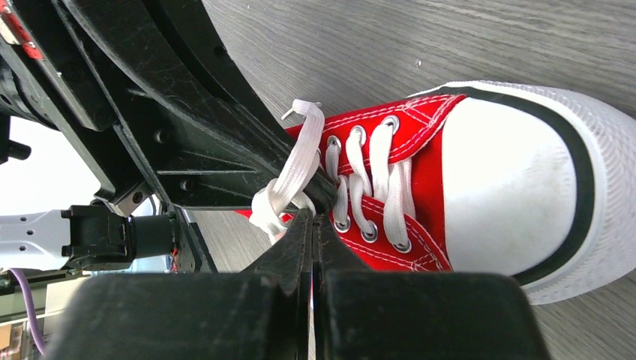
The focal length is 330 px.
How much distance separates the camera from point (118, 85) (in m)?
0.121

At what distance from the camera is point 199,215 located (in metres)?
0.449

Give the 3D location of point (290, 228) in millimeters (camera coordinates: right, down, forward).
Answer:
(-11, 17, 117)

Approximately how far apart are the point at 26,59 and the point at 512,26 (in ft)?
0.601

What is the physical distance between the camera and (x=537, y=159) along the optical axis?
88mm

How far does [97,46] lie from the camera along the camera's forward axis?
111mm

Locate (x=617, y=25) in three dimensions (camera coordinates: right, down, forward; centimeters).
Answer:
(10.1, -5.3, 10.9)

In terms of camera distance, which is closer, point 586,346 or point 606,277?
point 606,277

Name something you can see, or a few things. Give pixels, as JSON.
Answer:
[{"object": "bunched lace", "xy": [294, 171]}]

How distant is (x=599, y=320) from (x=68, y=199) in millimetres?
845

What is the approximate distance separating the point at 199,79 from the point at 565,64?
14.3 centimetres

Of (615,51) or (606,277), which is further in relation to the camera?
(615,51)

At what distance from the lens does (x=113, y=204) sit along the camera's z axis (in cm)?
14.7

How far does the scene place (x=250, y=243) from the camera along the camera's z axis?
1.071 ft

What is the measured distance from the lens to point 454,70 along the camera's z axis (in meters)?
0.154

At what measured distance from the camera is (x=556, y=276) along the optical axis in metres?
0.090

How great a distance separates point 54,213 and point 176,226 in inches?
5.86
